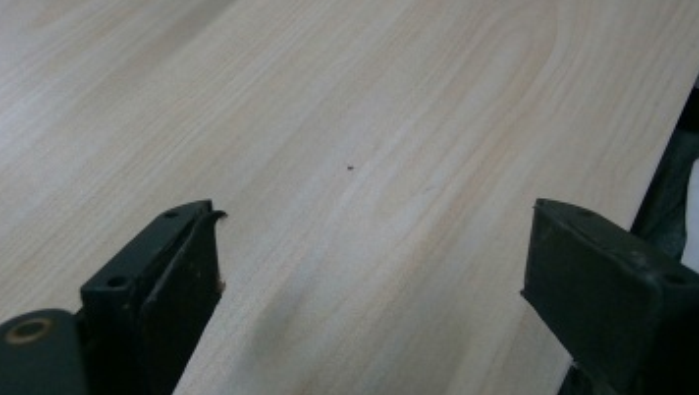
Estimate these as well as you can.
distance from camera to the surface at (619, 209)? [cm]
That's 13.6 centimeters.
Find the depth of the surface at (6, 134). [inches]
6.2 inches, roughly.
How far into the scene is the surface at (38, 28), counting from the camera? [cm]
It's roughly 18.2 centimeters from the lens.
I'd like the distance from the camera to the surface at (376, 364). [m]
Depth: 0.117 meters.
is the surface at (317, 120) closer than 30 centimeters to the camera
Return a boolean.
true
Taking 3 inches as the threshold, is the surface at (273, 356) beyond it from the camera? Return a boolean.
true
